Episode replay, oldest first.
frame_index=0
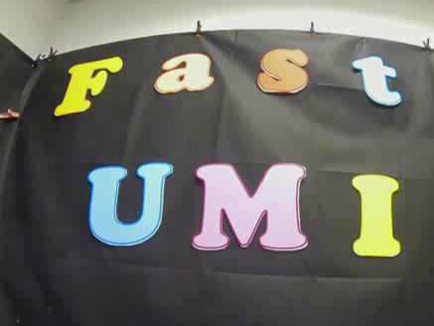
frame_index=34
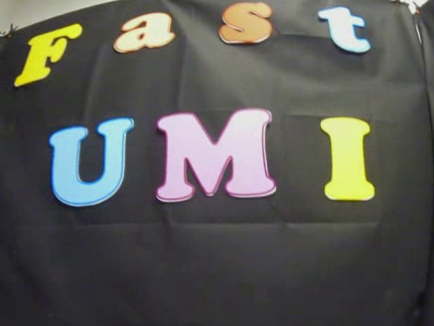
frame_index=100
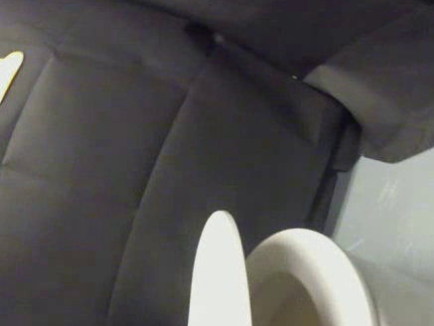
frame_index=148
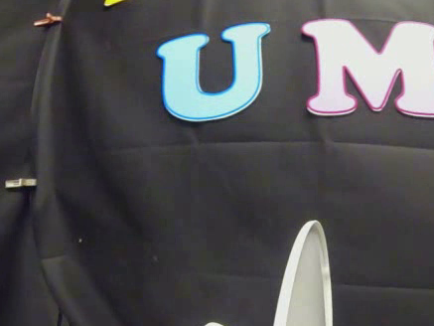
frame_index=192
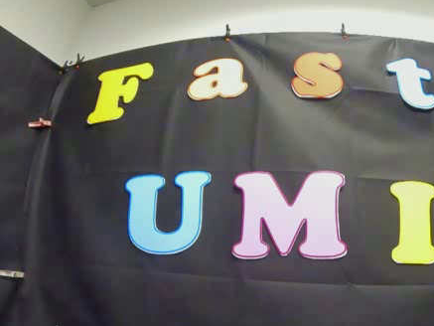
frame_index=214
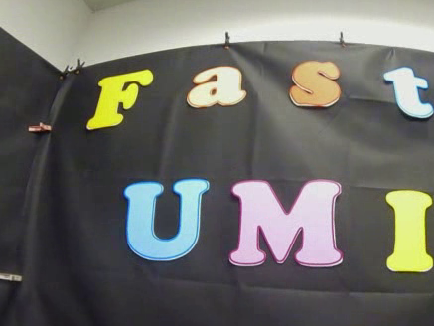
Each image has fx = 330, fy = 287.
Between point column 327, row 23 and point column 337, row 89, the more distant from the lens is point column 327, row 23.
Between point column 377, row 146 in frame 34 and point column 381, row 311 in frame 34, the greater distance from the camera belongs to point column 377, row 146 in frame 34.
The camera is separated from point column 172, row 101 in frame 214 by 54.5 inches.
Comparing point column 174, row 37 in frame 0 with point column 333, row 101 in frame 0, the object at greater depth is point column 174, row 37 in frame 0.
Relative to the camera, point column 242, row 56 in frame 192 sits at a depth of 54.5 inches.
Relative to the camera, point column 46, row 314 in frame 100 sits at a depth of 26.7 inches.
